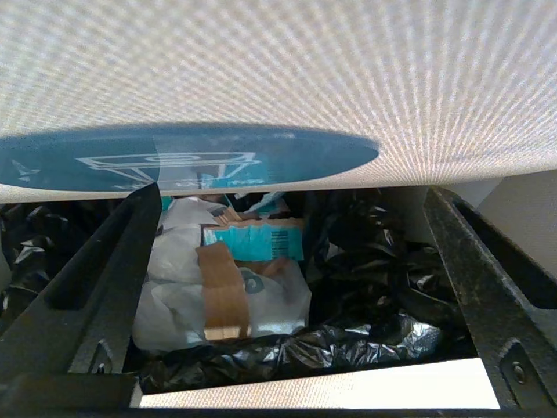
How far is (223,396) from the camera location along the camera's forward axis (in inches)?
6.49

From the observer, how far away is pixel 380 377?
0.569ft

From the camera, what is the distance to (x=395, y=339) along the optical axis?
0.782ft

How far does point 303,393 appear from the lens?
0.166 m

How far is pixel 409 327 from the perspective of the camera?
240mm

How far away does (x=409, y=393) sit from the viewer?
174mm
